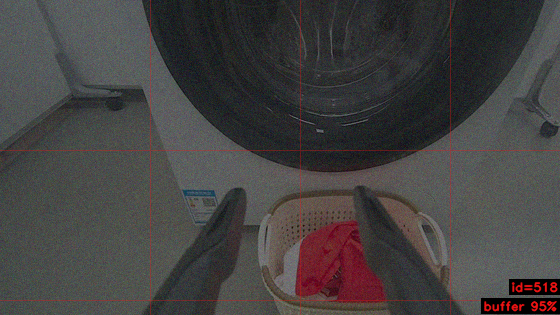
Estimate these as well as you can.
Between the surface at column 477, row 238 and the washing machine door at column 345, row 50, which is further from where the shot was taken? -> surface at column 477, row 238
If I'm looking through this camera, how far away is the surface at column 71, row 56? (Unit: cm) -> 102.5
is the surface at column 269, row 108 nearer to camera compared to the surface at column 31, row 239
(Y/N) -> Y
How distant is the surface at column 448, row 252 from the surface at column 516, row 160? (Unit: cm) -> 56.1
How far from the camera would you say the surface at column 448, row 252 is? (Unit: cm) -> 64.4
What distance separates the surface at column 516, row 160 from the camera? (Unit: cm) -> 92.2
